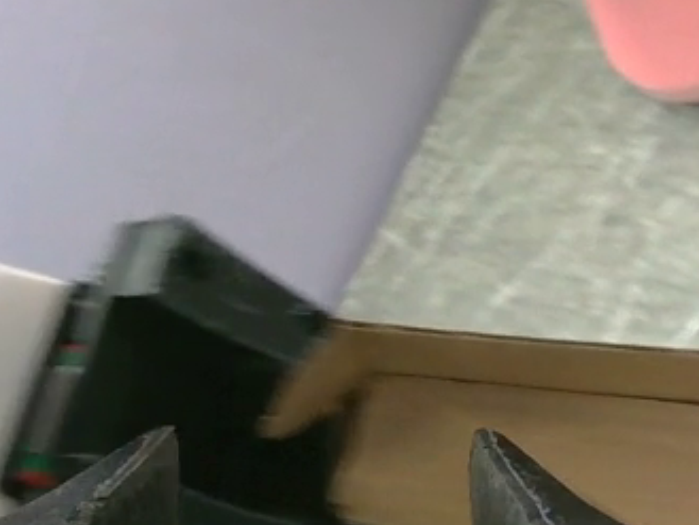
Please tell me the depth of the surface at (156, 319) as seen from the camera. Answer in meters. Answer: Maybe 0.174 m.
How far off is the surface at (253, 483) from the surface at (156, 319)? Answer in meters. Answer: Somewhere around 0.040 m.
Can you tell me which is farther away, the surface at (260, 62) or the surface at (657, 296)? Answer: It's the surface at (260, 62).
